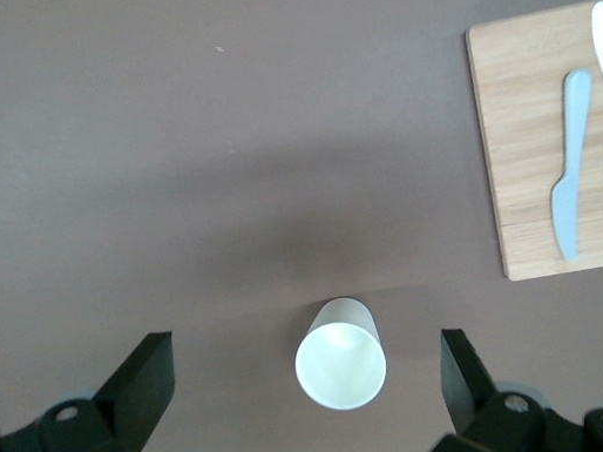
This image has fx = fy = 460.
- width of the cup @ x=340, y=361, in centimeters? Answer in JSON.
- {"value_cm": 8.0}
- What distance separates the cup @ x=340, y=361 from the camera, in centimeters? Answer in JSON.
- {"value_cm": 43.3}
